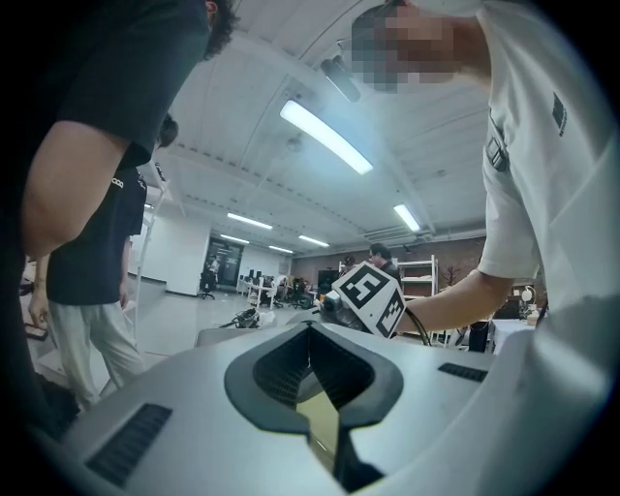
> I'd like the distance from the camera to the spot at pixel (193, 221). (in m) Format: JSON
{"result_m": 4.57}
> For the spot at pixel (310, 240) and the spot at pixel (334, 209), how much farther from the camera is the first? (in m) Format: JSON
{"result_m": 1.48}
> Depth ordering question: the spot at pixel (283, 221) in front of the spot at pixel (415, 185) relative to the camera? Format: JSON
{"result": false}
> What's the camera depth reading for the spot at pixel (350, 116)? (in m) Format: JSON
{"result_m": 1.32}
